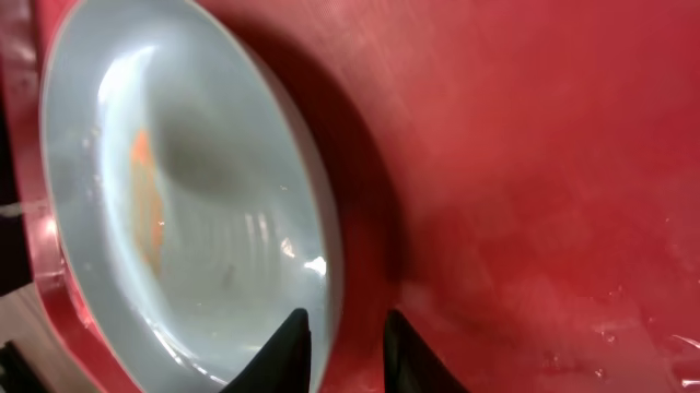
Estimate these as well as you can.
I wonder if point 580,354 is further away from the camera than point 207,16. Answer yes or no.
=> No
What's the depth of point 675,106 in this frame (centimeters)? Leave out the unit.
=> 6.6
what depth is point 421,342 at
Report lengths in centimeters. Leave out the unit.
=> 7.3
Who's closer to the camera, point 528,342 or point 638,66?
=> point 638,66
What's the camera depth reading for point 669,370 (centimeters)? Leave out the unit.
=> 7.5
Measure point 580,354 to point 421,342, straight line. Report lengths in centimeters. Leave out the unit.
=> 4.2
